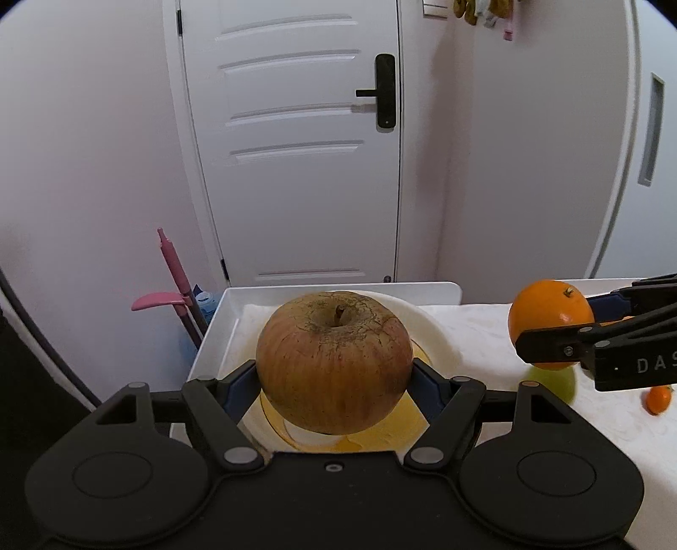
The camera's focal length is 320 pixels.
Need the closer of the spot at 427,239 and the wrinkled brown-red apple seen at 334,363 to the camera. the wrinkled brown-red apple seen at 334,363
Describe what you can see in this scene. A black gripper is in the foreground above a white tray and a round plate with yellow on it, and another black gripper reaches in from the right. Some fruit is in view on and above a white surface. Behind it are pale walls and a closed white door with a dark handle.
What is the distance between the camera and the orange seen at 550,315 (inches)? 5.8 inches
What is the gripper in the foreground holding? It is holding a wrinkled brown-red apple.
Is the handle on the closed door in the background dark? Yes, the door handle is dark.
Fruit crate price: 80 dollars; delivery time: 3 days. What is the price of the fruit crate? 80 dollars
